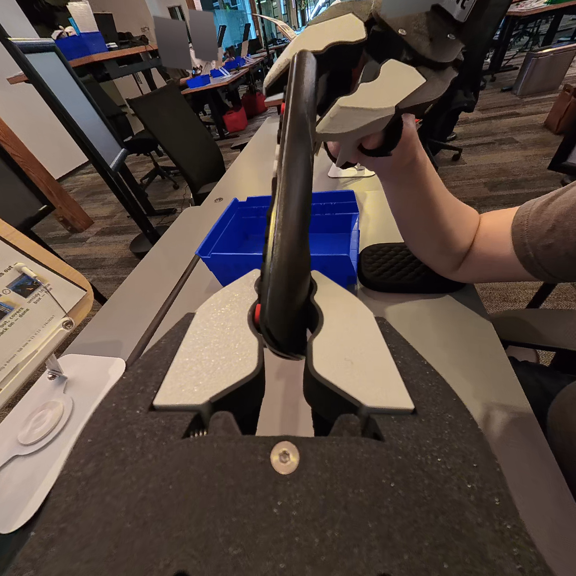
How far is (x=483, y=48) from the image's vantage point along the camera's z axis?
149.8 centimetres

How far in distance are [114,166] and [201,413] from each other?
989 millimetres

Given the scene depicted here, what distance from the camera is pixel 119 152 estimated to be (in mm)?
847

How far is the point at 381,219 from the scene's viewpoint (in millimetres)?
601

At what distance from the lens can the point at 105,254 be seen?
7.054ft

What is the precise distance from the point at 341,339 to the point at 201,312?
0.054 metres

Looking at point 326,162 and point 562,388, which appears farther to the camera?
point 326,162

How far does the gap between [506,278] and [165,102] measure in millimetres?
1547

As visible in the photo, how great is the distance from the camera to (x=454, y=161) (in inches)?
84.56

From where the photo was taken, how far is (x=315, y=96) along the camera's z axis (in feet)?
0.435

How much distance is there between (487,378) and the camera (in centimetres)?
32.0

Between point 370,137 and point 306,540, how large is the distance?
0.218m

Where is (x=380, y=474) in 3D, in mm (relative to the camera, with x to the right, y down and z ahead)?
(18, 36, 47)

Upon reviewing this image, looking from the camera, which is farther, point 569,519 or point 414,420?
point 569,519

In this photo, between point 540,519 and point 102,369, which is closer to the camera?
point 540,519

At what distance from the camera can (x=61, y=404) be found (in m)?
0.385

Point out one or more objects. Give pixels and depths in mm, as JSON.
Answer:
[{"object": "blue bin", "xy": [330, 236], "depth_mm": 581}, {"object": "black remote", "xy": [292, 199], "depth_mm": 103}, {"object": "grey bench", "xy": [436, 337], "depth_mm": 370}, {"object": "white stand", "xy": [46, 414], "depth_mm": 377}]

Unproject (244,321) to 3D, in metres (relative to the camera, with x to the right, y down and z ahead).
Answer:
(-0.016, 0.012, 0.090)
